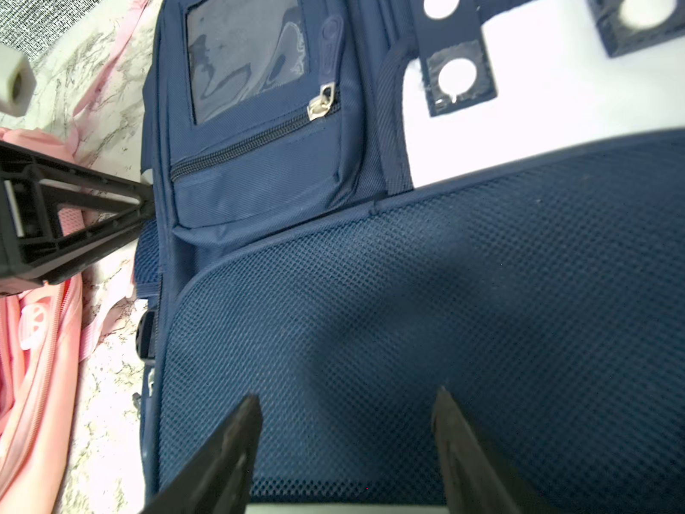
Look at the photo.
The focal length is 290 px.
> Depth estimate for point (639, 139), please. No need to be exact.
8 cm
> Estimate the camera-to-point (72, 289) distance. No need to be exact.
26 cm
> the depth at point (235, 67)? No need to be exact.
17 cm
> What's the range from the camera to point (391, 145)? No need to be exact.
12 cm
